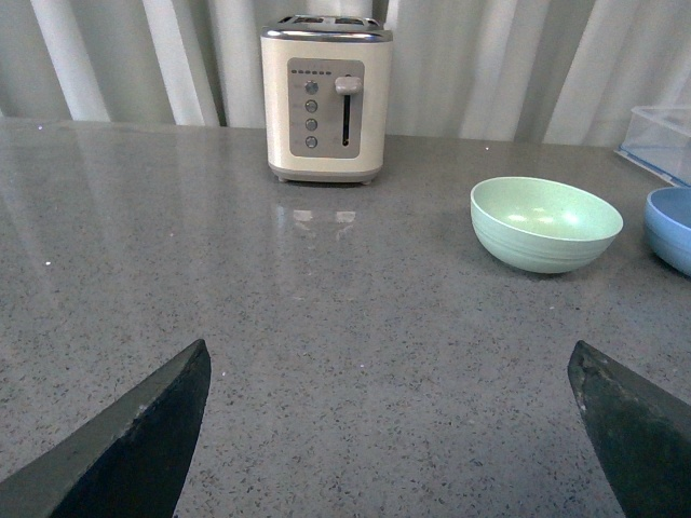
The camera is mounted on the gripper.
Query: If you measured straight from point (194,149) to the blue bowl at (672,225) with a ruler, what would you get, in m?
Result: ~0.626 meters
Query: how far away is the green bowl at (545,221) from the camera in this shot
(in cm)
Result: ~46.6 centimeters
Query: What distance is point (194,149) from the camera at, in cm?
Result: ~67.5 centimeters
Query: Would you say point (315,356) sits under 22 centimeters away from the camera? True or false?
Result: false
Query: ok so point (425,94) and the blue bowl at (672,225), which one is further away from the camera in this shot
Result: point (425,94)
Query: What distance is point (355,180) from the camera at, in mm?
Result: ~563 millimeters
